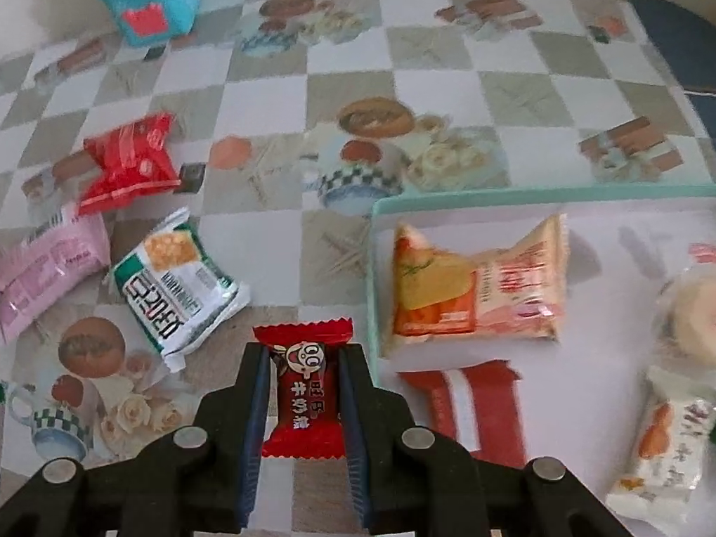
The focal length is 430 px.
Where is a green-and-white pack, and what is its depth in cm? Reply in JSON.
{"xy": [175, 290], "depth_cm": 22.1}
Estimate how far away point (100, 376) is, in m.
0.23
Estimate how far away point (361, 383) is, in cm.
9.9
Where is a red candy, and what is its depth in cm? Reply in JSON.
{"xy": [303, 350], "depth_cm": 11.7}
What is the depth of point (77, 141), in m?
0.33
